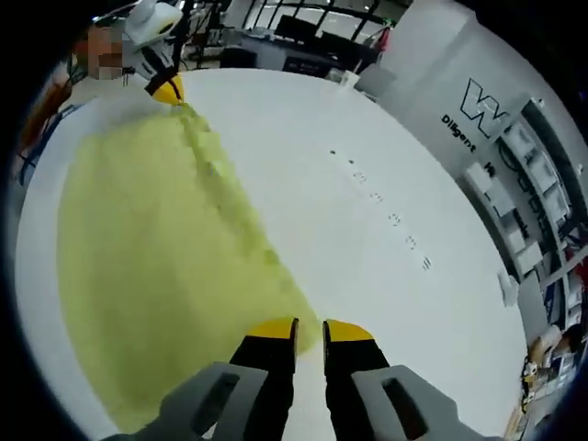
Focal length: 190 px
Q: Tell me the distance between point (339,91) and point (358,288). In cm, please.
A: roughly 70.4 centimeters
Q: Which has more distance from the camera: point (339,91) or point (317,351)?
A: point (339,91)
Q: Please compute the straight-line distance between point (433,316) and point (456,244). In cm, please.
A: roughly 21.0 centimeters
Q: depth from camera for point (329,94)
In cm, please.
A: roughly 50.8 centimeters
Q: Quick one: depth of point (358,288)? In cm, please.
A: roughly 18.3 centimeters
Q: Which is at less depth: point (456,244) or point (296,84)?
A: point (456,244)
